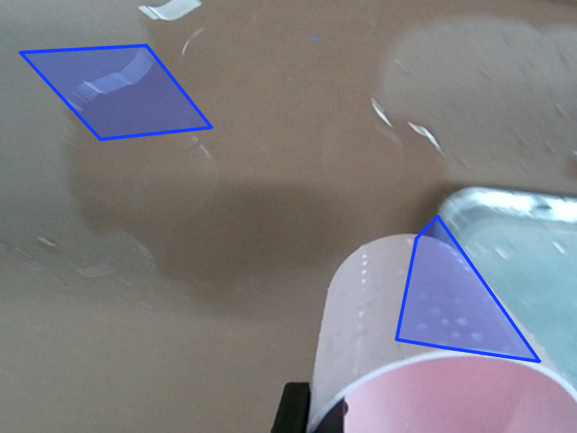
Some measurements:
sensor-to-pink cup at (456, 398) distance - 7.1 in
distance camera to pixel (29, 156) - 12.0 in
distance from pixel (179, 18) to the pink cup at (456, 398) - 8.6 in
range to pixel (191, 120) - 11.5 in
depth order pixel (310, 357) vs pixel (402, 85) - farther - Pixel (310, 357)
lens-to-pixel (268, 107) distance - 11.3 in
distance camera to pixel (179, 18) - 10.9 in
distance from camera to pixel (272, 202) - 12.0 in
